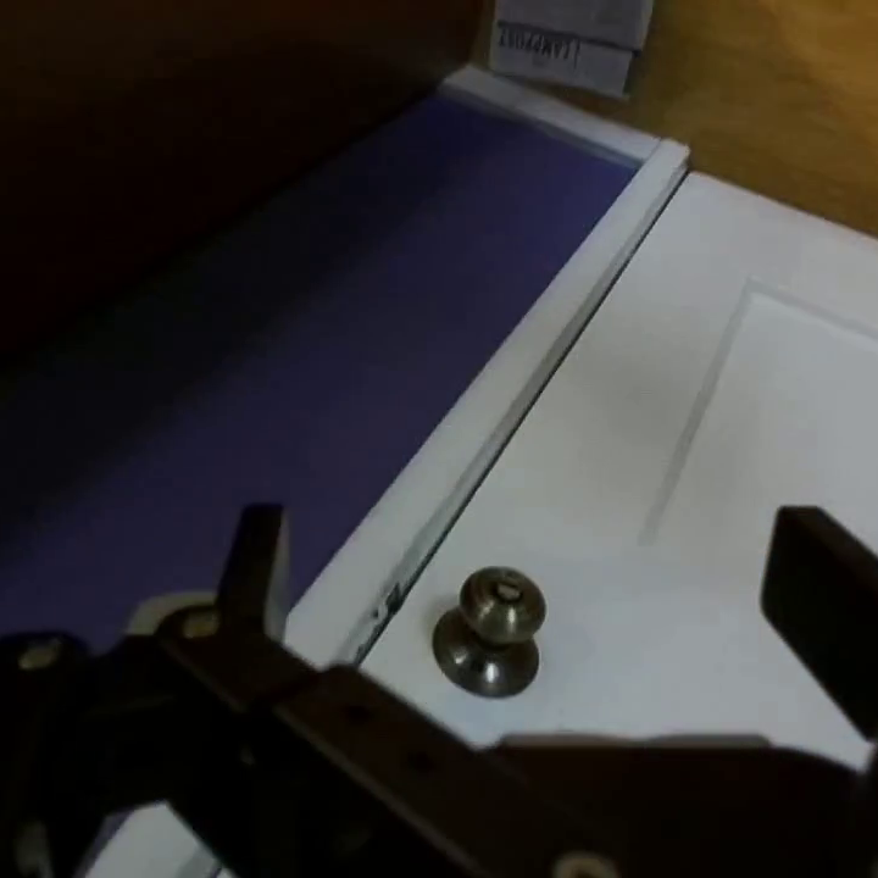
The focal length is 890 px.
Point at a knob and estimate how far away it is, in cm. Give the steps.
Pixel: (481, 642)
Edge pixels: (480, 694), (496, 567)
Span in pixels = √((496 - 480)² + (694 - 567)²) = 128 px
True span ≈ 8.1 cm
Distance = focal length × true span / span in pixels = 890 × 8.1 / 128 = 56.3 cm
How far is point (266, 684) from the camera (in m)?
0.099
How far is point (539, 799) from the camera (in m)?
0.077
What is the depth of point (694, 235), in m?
1.052
